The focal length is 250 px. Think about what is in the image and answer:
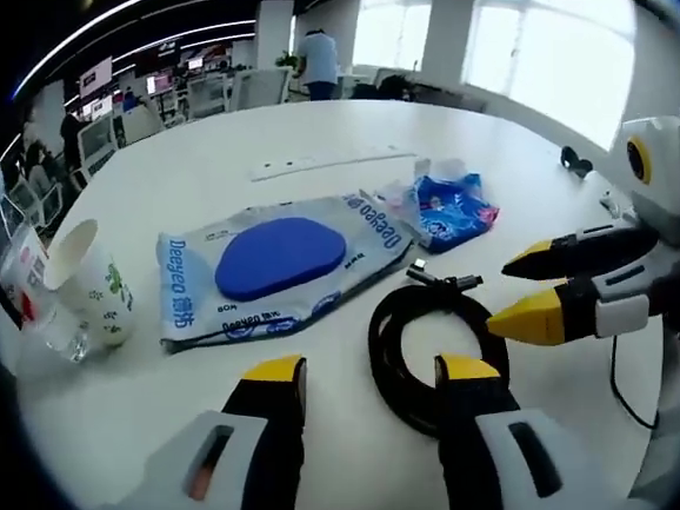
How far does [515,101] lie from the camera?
158.9 centimetres

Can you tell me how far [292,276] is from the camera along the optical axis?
0.601ft

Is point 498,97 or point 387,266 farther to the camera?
point 498,97

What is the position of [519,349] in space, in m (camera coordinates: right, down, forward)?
(0.139, 0.075, 0.148)

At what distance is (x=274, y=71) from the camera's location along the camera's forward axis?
1.26 m

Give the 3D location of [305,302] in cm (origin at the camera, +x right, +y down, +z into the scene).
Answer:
(-2.5, 3.3, 17.3)

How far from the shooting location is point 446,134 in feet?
1.86

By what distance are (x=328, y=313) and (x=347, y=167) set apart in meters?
0.25

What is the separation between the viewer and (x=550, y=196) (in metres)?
0.37

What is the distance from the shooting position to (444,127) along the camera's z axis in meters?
0.62

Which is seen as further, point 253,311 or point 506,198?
point 506,198

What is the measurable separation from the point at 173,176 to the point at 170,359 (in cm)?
33.3

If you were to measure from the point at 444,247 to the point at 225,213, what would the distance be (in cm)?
23.6

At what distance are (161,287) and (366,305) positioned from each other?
6.36 inches

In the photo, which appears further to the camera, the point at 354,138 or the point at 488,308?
the point at 354,138

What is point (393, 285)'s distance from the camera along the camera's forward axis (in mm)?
195

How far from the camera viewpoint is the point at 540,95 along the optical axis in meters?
1.35
